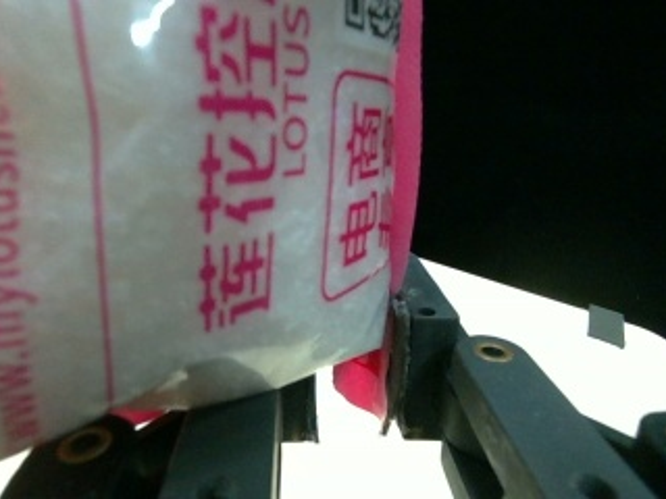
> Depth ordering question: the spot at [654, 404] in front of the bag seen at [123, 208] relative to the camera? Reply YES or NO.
NO
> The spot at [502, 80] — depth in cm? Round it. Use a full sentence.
The distance from the camera to the spot at [502, 80] comes out to 39 centimeters.
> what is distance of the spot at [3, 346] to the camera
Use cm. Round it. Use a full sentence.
Relative to the camera, the spot at [3, 346] sits at a depth of 5 centimeters.
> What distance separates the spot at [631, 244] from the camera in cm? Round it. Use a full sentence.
From where the picture was taken, the spot at [631, 244] is about 38 centimeters away.
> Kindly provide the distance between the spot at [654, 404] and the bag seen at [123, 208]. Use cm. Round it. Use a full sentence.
The vector from the spot at [654, 404] to the bag seen at [123, 208] has a length of 28 centimeters.
